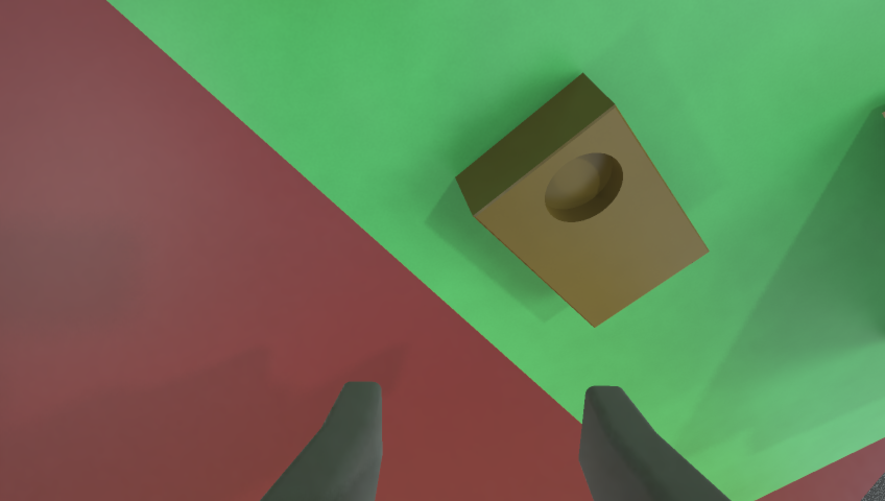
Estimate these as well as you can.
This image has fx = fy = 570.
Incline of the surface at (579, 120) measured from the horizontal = 90 deg
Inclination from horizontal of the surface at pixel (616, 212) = 0 deg
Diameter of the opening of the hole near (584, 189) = 2.3 centimeters
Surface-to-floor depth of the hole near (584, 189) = 0.6 centimeters
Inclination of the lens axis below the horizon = 47 deg
